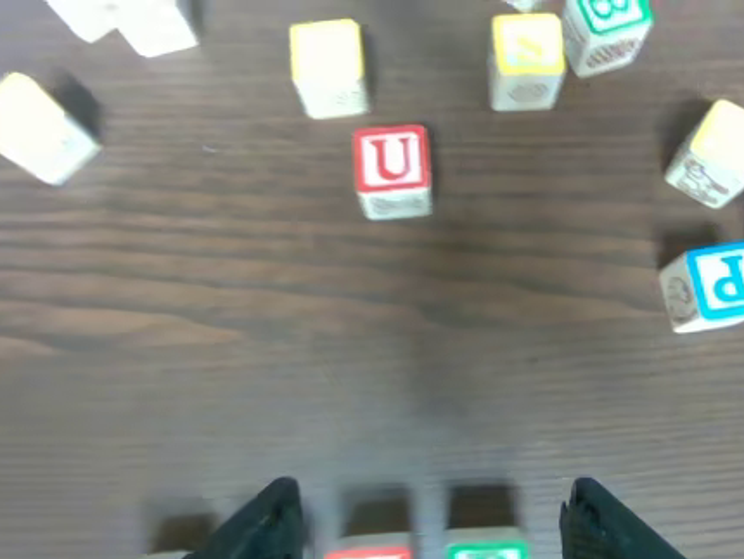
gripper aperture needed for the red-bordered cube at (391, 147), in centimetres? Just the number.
3.1

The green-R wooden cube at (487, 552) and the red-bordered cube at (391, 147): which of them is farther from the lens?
red-bordered cube

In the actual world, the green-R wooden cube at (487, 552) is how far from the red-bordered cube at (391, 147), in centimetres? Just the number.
16.6

